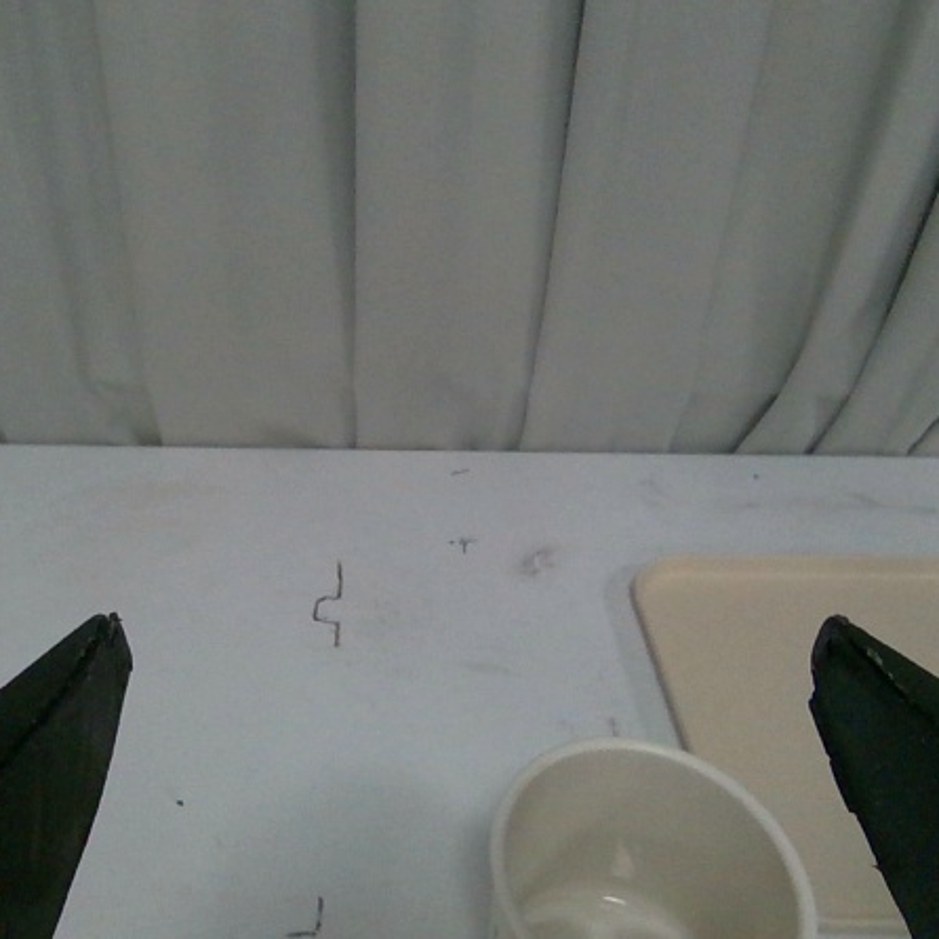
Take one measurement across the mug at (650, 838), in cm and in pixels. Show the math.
Actual size ≈ 9.8 cm
Endpoints: (491, 838), (788, 838)
Size in the image = 788 − 491 = 297 px
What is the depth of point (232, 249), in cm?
51.6
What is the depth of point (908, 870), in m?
0.084
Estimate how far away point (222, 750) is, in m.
0.397
